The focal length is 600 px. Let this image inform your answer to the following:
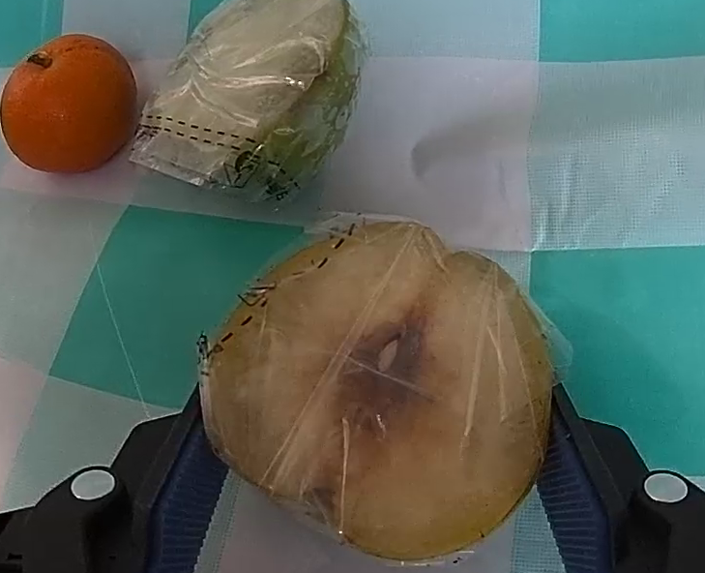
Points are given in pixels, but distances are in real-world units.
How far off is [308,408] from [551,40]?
121 mm

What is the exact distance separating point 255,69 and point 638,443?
4.93 inches

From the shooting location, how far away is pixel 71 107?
0.15 m

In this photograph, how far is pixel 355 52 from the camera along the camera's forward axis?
0.13 metres

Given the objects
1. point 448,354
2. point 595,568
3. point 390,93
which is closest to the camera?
point 595,568

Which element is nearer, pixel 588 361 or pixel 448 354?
pixel 448 354

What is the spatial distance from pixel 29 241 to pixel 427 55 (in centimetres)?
13.1

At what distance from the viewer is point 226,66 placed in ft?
0.46

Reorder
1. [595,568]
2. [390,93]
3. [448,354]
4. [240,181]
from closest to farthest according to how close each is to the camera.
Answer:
[595,568] < [448,354] < [240,181] < [390,93]

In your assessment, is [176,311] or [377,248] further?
[176,311]

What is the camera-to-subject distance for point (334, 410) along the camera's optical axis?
0.321 feet

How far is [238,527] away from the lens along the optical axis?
11.8cm

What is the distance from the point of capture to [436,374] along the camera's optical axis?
0.10m

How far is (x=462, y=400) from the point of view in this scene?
98mm

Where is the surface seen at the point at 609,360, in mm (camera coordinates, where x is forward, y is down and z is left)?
(130, 18, -60)

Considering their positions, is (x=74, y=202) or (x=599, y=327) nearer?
(x=599, y=327)

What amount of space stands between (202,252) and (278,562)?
0.08 metres

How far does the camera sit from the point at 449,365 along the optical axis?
0.331 feet

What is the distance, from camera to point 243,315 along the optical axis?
110 mm

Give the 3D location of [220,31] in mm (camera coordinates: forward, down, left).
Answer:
(149, -69, 37)

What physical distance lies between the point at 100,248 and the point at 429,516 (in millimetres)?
117

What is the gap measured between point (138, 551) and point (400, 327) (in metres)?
0.06

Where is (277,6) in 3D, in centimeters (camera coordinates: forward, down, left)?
(14.1, -7.2, 2.0)
